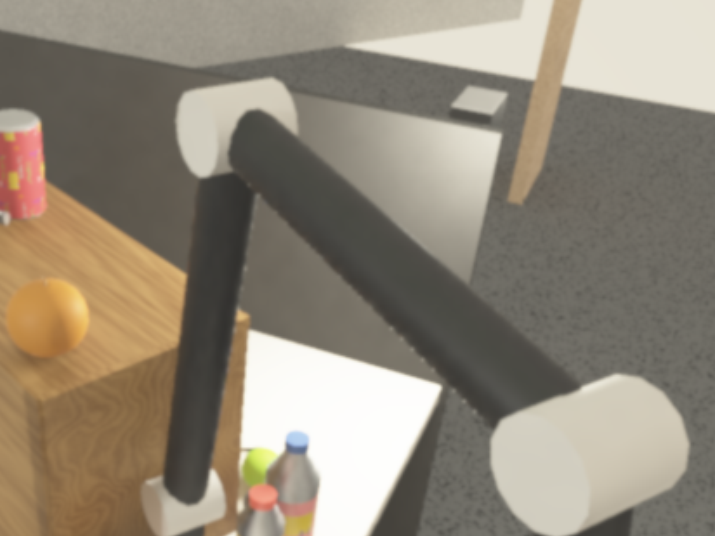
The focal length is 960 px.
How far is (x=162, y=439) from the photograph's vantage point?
1011mm

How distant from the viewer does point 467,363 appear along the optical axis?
0.527 m

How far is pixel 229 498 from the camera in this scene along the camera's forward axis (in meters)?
1.149

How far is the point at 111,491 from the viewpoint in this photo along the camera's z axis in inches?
38.81

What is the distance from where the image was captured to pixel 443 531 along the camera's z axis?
2.260m

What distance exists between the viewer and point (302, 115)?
1.405m

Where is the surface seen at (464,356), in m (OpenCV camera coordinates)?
(0.057, 0.048, 0.530)

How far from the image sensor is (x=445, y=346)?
54.0 centimetres

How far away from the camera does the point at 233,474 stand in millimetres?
1133

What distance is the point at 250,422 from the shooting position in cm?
138.7
